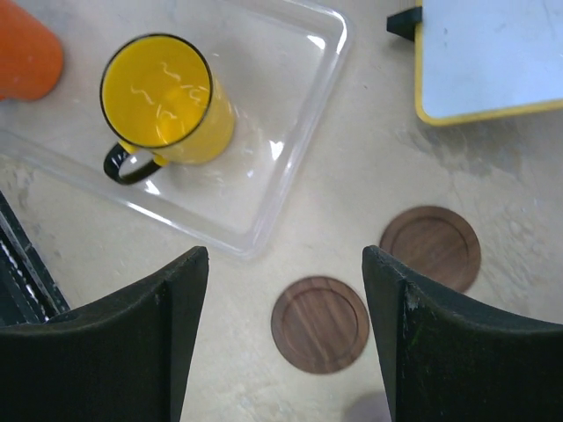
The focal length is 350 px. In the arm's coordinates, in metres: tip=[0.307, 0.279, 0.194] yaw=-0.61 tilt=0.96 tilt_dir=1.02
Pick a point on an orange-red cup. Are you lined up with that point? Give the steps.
Orange-red cup: pixel (30, 48)
Going straight down, the gripper lands at: (303, 244)
Offset right in the image ≈ -0.245 m
Offset up in the image ≈ 0.180 m
Image right, in the arm's axes = (cos(yaw), sin(yaw)) = (cos(-0.61), sin(-0.61)) = (0.820, -0.573)
Image up, in the arm's axes = (-sin(yaw), cos(yaw)) = (0.573, 0.820)
Move = offset right × image right + offset up × image up = -0.245 × (0.820, -0.573) + 0.180 × (0.573, 0.820) = (-0.098, 0.288) m
Goal = tip + move = (0.307, 0.279) + (-0.098, 0.288) = (0.209, 0.567) m
Length of the move = √((-0.098)² + 0.288²) = 0.304 m
Lined up (within 0.02 m)? 0.304 ≥ 0.02, so no
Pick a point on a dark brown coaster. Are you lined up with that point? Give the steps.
Dark brown coaster: pixel (319, 316)
Going straight down, the gripper lands at: (303, 244)
Offset right in the image ≈ 0.014 m
Offset up in the image ≈ -0.066 m
Image right, in the arm's axes = (cos(yaw), sin(yaw)) = (cos(-0.61), sin(-0.61)) = (0.820, -0.573)
Image up, in the arm's axes = (-sin(yaw), cos(yaw)) = (0.573, 0.820)
Move = offset right × image right + offset up × image up = 0.014 × (0.820, -0.573) + (-0.066) × (0.573, 0.820) = (-0.026, -0.062) m
Goal = tip + move = (0.307, 0.279) + (-0.026, -0.062) = (0.281, 0.217) m
Length of the move = √((-0.026)² + (-0.062)²) = 0.067 m
Lined up (within 0.02 m)? 0.067 ≥ 0.02, so no
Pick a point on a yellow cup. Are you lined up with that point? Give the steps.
Yellow cup: pixel (167, 107)
Going straight down, the gripper lands at: (303, 244)
Offset right in the image ≈ -0.129 m
Offset up in the image ≈ 0.133 m
Image right, in the arm's axes = (cos(yaw), sin(yaw)) = (cos(-0.61), sin(-0.61)) = (0.820, -0.573)
Image up, in the arm's axes = (-sin(yaw), cos(yaw)) = (0.573, 0.820)
Move = offset right × image right + offset up × image up = -0.129 × (0.820, -0.573) + 0.133 × (0.573, 0.820) = (-0.030, 0.183) m
Goal = tip + move = (0.307, 0.279) + (-0.030, 0.183) = (0.277, 0.462) m
Length of the move = √((-0.030)² + 0.183²) = 0.185 m
Lined up (within 0.02 m)? 0.185 ≥ 0.02, so no
